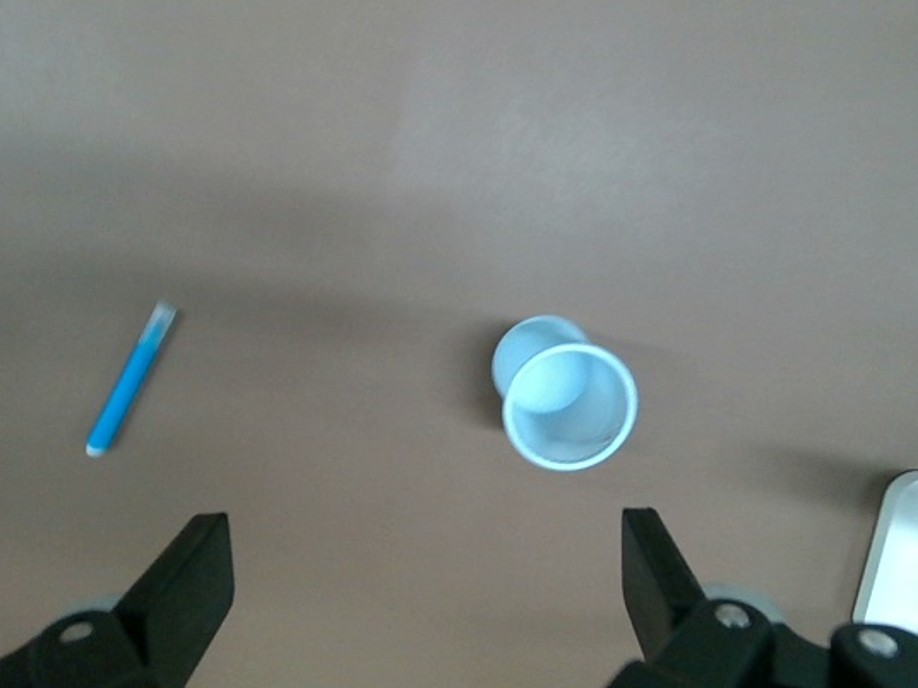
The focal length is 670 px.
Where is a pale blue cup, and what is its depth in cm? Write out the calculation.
Location: (567, 392)
Endpoints: (497, 350), (618, 445)
Apparent size = √((618 - 497)² + (445 - 350)²) = 154 px
Actual size ≈ 11.4 cm
Distance from the camera = focal length × actual size / apparent size = 670 × 11.4 / 154 = 49.6 cm
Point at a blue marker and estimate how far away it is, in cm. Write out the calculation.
Location: (146, 349)
Endpoints: (91, 456), (168, 306)
Apparent size = √((168 - 91)² + (456 - 306)²) = 169 px
Actual size ≈ 13.5 cm
Distance from the camera = focal length × actual size / apparent size = 670 × 13.5 / 169 = 53.5 cm
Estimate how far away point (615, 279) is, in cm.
52.9
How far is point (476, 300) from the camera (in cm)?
52.5
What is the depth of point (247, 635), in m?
0.56
